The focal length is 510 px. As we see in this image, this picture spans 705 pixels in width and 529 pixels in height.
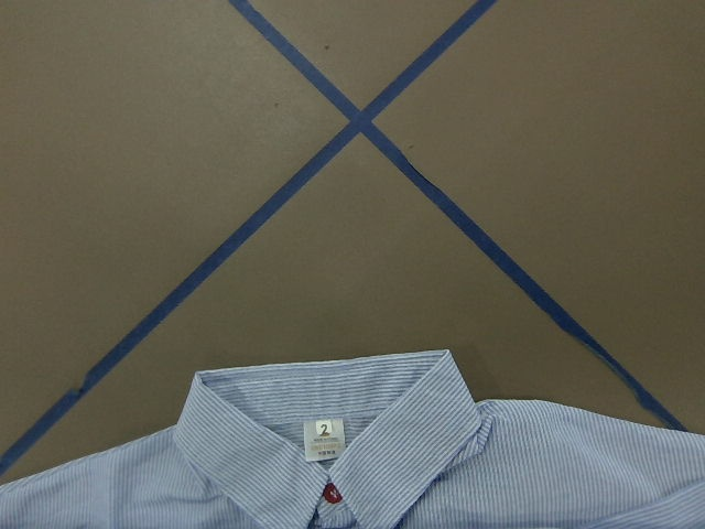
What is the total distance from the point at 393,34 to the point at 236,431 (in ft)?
0.948

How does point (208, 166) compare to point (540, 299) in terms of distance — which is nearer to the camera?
point (540, 299)

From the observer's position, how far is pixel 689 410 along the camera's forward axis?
310mm

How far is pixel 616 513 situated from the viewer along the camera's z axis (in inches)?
11.94

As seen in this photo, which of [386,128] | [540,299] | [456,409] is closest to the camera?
[456,409]

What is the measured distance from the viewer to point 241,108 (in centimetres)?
36.2

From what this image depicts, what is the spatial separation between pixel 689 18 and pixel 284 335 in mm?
349

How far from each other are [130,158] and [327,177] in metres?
0.142

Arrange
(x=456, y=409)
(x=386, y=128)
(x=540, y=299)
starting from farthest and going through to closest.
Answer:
(x=386, y=128) → (x=540, y=299) → (x=456, y=409)

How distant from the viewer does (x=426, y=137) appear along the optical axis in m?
0.349

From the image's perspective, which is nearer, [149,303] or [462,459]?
[462,459]

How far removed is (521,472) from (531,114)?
23.1 cm

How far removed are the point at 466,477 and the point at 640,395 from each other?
4.70 inches

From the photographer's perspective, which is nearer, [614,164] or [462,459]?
[462,459]

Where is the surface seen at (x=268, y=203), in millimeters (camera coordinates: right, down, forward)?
(-59, -41, 351)

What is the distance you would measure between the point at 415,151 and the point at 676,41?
192mm

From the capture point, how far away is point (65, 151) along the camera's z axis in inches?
14.36

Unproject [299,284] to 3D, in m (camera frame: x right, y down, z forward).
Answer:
(-0.037, 0.015, 0.341)

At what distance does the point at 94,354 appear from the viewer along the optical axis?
339 mm

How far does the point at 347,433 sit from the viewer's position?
1.041 ft

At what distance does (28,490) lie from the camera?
32.6cm

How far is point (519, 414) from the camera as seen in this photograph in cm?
31.3

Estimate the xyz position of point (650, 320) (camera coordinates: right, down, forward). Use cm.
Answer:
(18.7, 3.6, 32.0)
